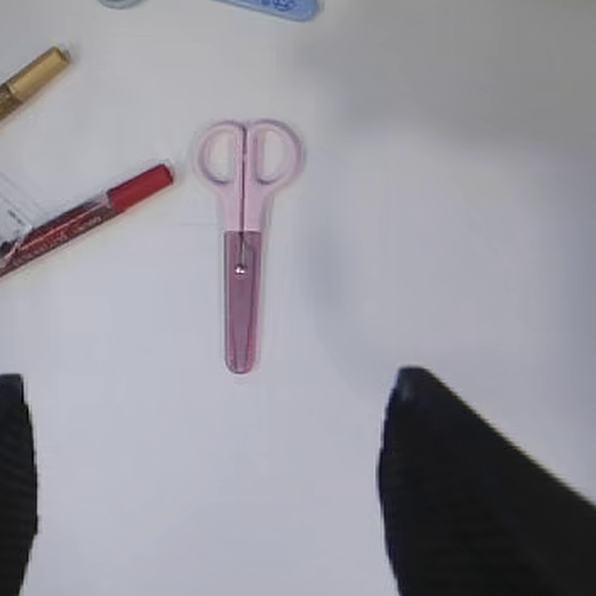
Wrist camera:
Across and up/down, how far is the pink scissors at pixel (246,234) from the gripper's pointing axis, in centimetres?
right by 2.6 cm, then down by 10.0 cm

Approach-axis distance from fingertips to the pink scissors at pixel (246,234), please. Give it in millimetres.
265 mm

